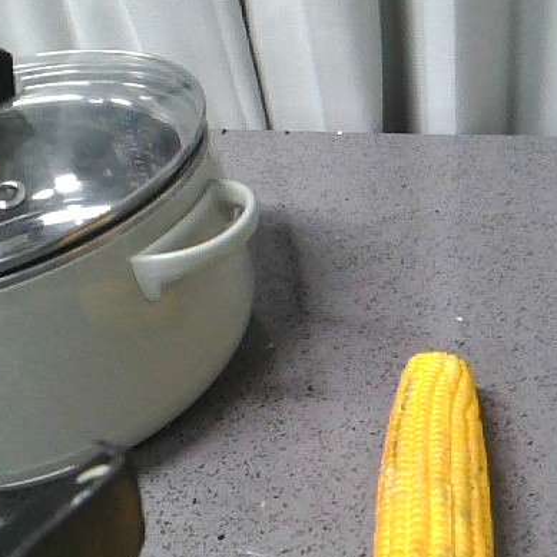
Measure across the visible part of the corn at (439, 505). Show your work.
Real size ≈ 4.9 cm
Endpoints: (377, 505), (491, 505)
Size in the image = 491 - 377 = 114 px
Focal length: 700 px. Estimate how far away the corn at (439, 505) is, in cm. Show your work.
Distance from the camera = focal length · real size / size in the image = 700 · 4.9 / 114 = 30.1 cm
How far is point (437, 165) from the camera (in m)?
0.602
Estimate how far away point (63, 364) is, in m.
0.315
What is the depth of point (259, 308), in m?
0.475
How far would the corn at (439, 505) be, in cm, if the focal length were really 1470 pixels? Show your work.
Distance from the camera = focal length · real size / size in the image = 1470 · 4.9 / 114 = 63.2 cm
